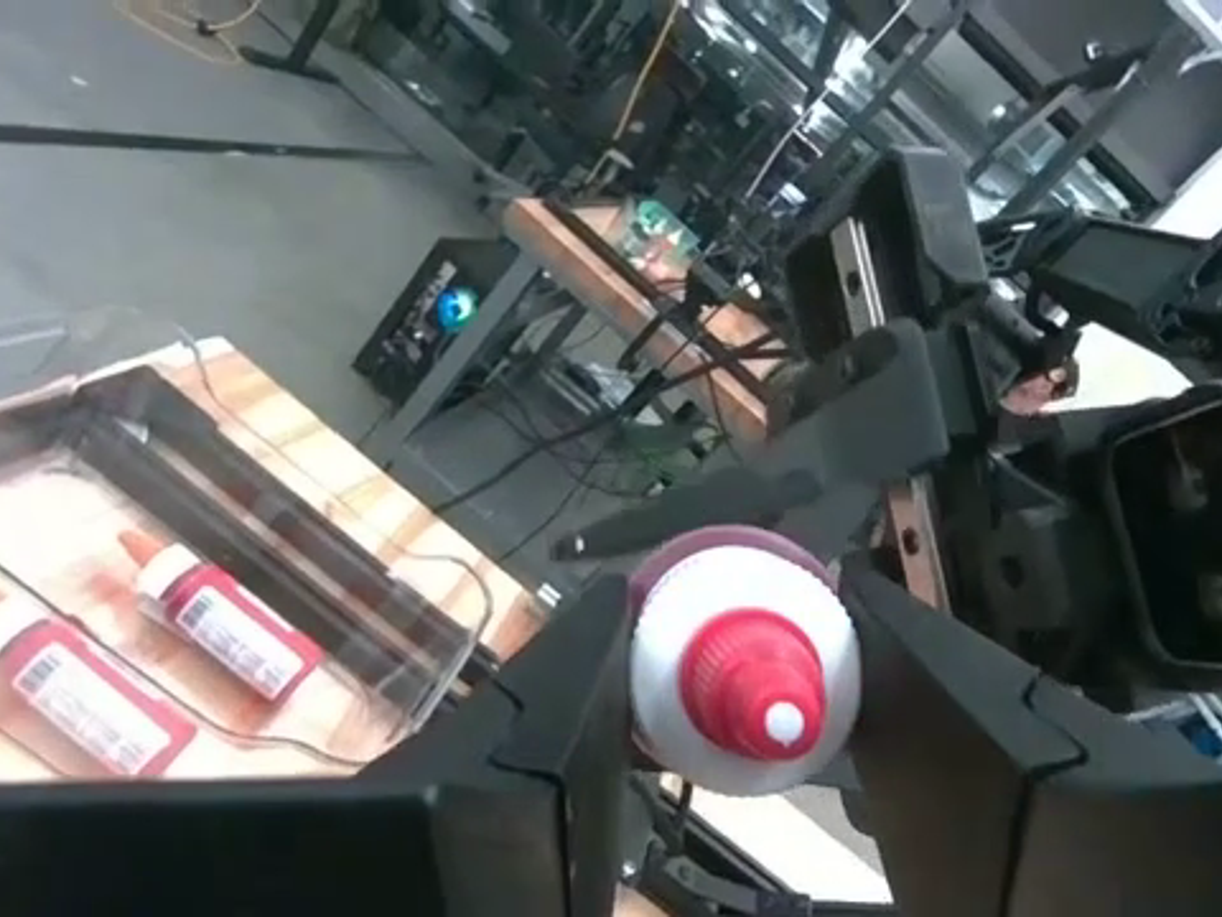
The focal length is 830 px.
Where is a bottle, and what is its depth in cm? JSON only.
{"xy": [744, 661], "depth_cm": 8.5}
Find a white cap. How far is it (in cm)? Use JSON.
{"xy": [14, 615], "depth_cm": 34.8}
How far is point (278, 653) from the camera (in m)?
0.41
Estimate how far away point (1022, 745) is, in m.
0.06
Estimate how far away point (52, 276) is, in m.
1.89
